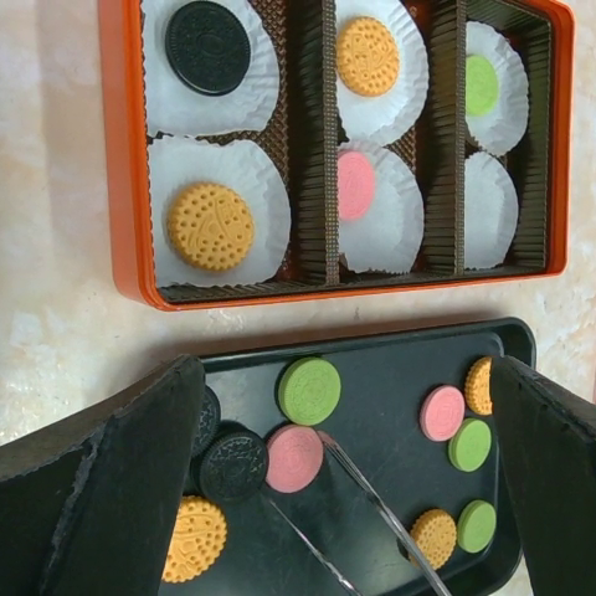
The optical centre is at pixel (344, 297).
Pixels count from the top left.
Express the white paper liner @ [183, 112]'s location in a fingertip-centered frame whose axes match the camera (x right, y up, z backward). Units: centimetres. (-8.6, 11.9, -13.7)
